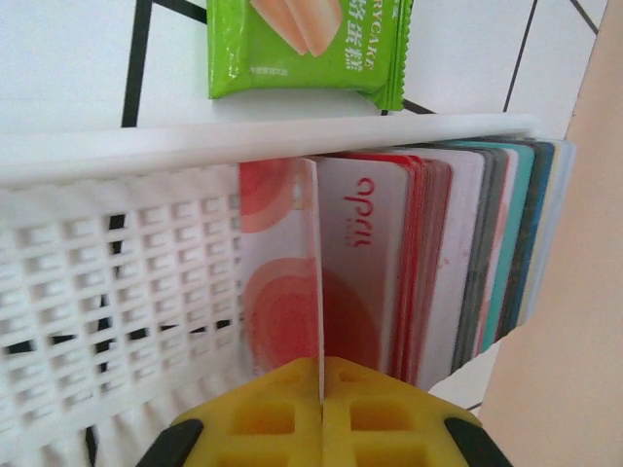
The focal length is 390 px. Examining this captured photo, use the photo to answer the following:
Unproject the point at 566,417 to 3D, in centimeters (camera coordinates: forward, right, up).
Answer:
(31.0, 20.8, -14.7)

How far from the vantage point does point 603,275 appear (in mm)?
294

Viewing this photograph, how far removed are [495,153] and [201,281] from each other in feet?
0.339

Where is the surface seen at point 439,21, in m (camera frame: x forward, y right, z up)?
(0.171, 0.058, 0.097)

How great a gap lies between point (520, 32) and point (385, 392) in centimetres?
22.7

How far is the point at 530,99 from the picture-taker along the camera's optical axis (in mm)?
239

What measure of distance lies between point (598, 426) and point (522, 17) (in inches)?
11.85

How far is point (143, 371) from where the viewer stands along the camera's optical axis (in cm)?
11.8

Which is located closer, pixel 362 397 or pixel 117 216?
pixel 362 397

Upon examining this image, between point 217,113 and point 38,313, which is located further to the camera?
point 217,113

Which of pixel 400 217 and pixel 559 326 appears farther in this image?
pixel 559 326

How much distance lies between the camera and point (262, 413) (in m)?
0.071

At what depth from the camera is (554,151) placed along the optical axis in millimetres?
149

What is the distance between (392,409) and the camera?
7.0 cm

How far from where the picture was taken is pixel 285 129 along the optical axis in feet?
0.361

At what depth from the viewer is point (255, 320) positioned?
13.0cm

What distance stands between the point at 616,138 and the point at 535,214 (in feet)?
0.680
